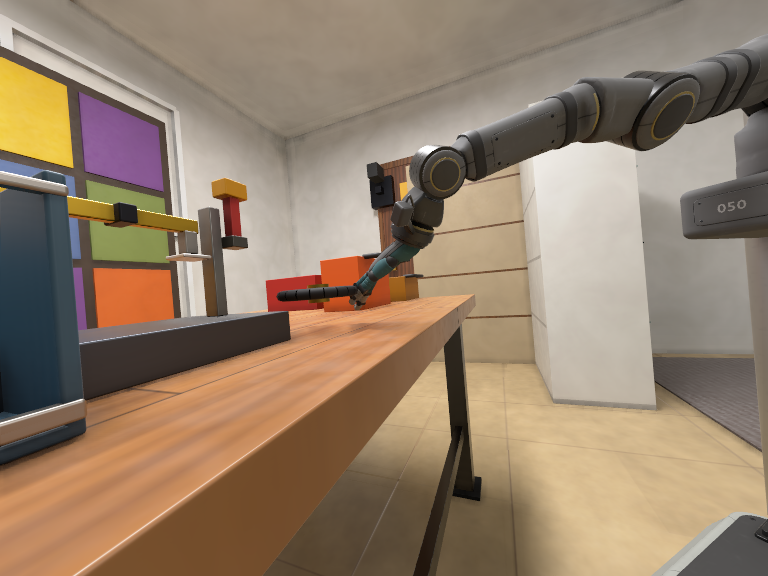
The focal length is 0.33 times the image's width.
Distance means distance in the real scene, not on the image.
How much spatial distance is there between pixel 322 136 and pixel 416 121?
1387 mm

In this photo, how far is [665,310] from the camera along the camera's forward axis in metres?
2.624

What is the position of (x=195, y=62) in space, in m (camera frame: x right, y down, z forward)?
(-1.851, -2.215, 2.734)

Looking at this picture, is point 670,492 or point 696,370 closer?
point 670,492

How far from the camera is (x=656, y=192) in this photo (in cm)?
262.1

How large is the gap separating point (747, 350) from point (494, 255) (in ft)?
7.460

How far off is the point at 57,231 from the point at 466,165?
373 mm

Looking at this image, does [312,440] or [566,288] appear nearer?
[312,440]

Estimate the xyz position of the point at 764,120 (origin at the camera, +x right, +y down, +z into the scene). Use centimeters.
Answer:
(57.8, -25.5, 42.3)

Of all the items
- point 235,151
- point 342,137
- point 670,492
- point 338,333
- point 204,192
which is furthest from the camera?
point 342,137

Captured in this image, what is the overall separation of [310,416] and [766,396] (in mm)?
945

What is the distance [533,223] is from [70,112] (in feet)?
11.087

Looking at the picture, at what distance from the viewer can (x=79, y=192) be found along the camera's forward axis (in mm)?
1965

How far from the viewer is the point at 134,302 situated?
2.197 m

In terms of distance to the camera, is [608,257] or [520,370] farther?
[520,370]

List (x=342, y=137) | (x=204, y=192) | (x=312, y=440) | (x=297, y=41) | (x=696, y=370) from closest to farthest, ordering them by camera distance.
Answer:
(x=312, y=440)
(x=696, y=370)
(x=297, y=41)
(x=204, y=192)
(x=342, y=137)

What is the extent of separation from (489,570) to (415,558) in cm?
21.6

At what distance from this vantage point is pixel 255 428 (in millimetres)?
129

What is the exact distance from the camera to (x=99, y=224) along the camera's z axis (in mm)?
2038

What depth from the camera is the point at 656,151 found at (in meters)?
2.612

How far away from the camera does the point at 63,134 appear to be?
1900mm

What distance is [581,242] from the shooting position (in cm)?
172.4

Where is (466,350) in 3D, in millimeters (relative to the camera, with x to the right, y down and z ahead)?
(852, 645, 2874)
